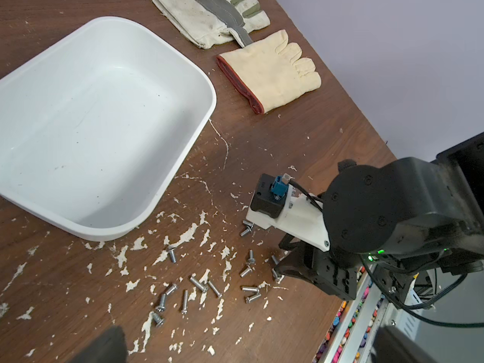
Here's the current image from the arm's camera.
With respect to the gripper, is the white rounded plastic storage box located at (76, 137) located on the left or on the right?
left
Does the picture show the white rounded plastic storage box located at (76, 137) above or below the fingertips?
above
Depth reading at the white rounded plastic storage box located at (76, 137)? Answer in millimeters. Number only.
293
